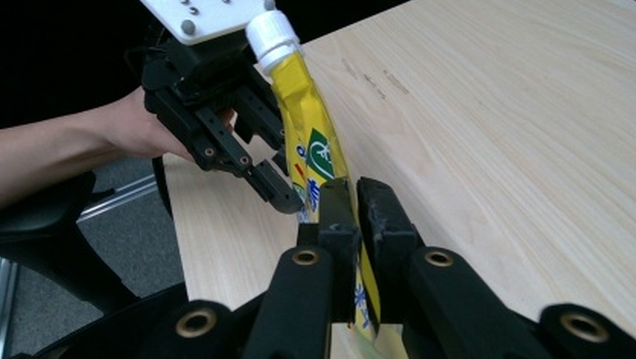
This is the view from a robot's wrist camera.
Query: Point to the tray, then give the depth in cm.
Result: I'd need a view that shows the tray, and this one doesn't.
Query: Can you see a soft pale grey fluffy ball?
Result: No.
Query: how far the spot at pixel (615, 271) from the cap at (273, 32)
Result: Approx. 28.9cm.
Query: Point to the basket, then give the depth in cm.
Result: The camera can't see the basket from here.
